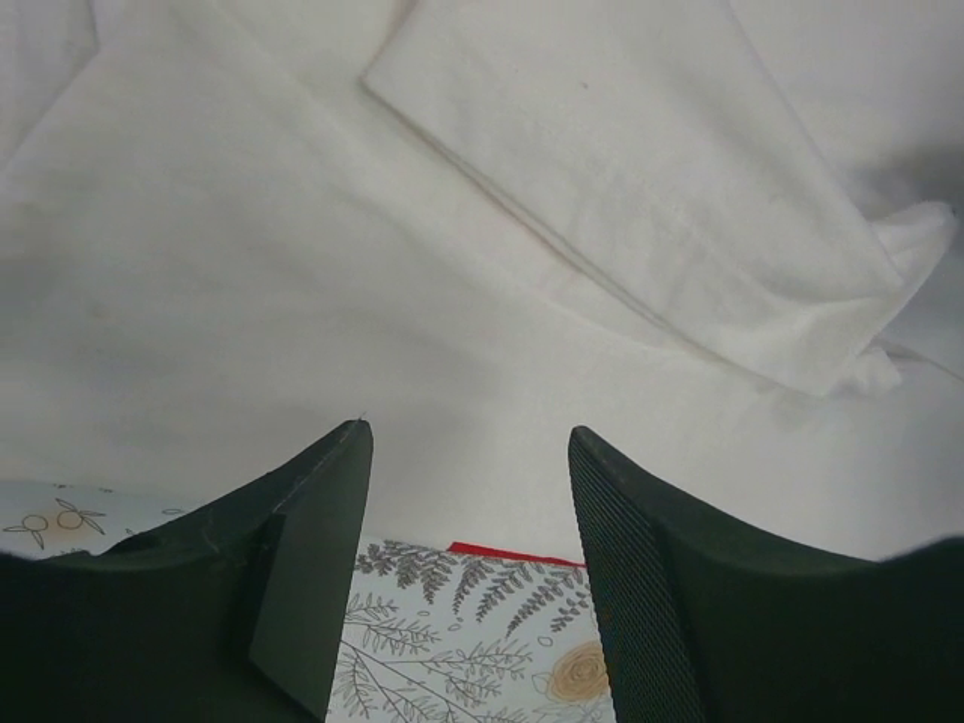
Keeping the white cloth seen at (x=627, y=124) still, would the gripper need to go left to be in line with it?
Answer:
No
With the red strip as the reference, is the white cloth seen at (x=627, y=124) to its left or right in the image?
Answer:
Right
Is it true that advancing the gripper 11 cm would make its fingertips overshoot the white cloth seen at (x=627, y=124)?
Answer:
Yes
On screen, must the white cloth seen at (x=627, y=124) move down or up to reach the red strip?
Answer:
Down
